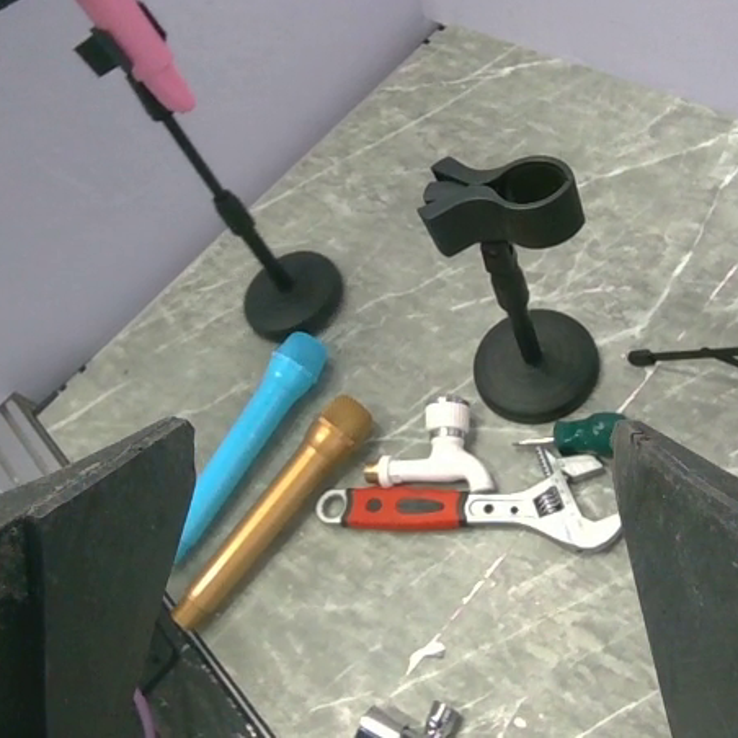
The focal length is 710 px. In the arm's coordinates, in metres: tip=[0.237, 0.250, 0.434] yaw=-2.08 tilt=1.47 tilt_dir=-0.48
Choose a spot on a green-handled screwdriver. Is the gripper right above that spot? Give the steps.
Green-handled screwdriver: pixel (578, 436)
Going straight down, the gripper lands at: (598, 699)
Error right in the picture ≈ 0.012 m (measured in the arm's xy plane; from this camera angle, the point appears left of the landing spot)
Error up in the picture ≈ 0.184 m
Picture right, in the arm's axes = (cos(yaw), sin(yaw)) = (cos(-2.08), sin(-2.08)) = (-0.487, -0.873)
Picture up, in the arm's axes = (-sin(yaw), cos(yaw)) = (0.873, -0.487)
Move = error right × picture right + error up × picture up = 0.012 × (-0.487, -0.873) + 0.184 × (0.873, -0.487) = (0.155, -0.100) m
Target = tip + move = (0.237, 0.250) + (0.155, -0.100) = (0.392, 0.150) m
Length of the move = √(0.155² + (-0.100)²) = 0.184 m
Lined up (within 0.02 m)? 0.184 ≥ 0.02, so no
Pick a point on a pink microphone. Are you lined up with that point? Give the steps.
Pink microphone: pixel (155, 59)
Going straight down, the gripper lands at: (598, 699)
Error right in the picture ≈ -0.219 m
Error up in the picture ≈ 0.363 m
Picture right, in the arm's axes = (cos(yaw), sin(yaw)) = (cos(-2.08), sin(-2.08)) = (-0.487, -0.873)
Picture up, in the arm's axes = (-sin(yaw), cos(yaw)) = (0.873, -0.487)
Move = error right × picture right + error up × picture up = -0.219 × (-0.487, -0.873) + 0.363 × (0.873, -0.487) = (0.424, 0.014) m
Target = tip + move = (0.237, 0.250) + (0.424, 0.014) = (0.661, 0.264) m
Length of the move = √(0.424² + 0.014²) = 0.424 m
Lined up (within 0.02 m)? 0.424 ≥ 0.02, so no
